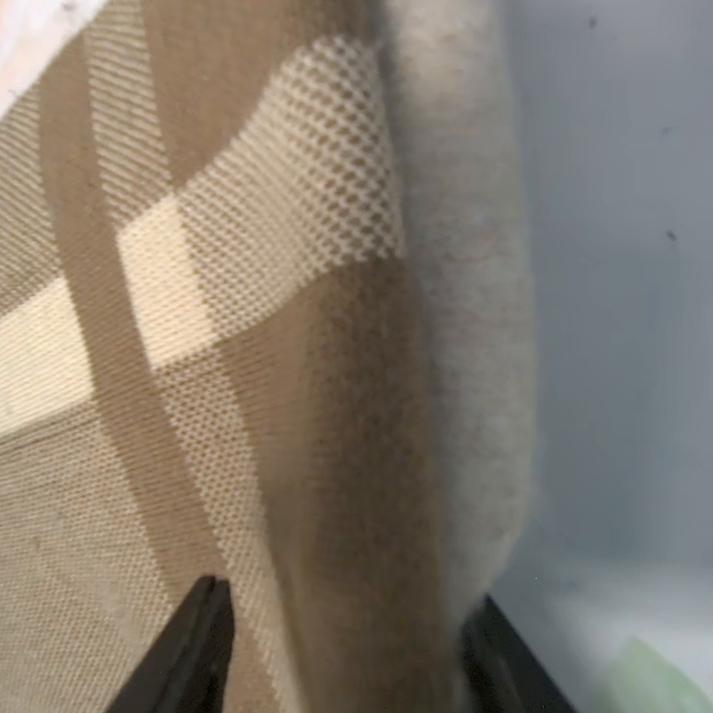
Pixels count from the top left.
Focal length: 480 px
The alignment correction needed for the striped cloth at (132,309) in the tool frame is 48 millimetres left and 37 millimetres up.
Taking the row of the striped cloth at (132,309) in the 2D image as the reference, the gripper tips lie below it.
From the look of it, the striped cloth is 118 millimetres from the camera.
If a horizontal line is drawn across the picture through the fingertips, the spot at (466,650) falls below it.
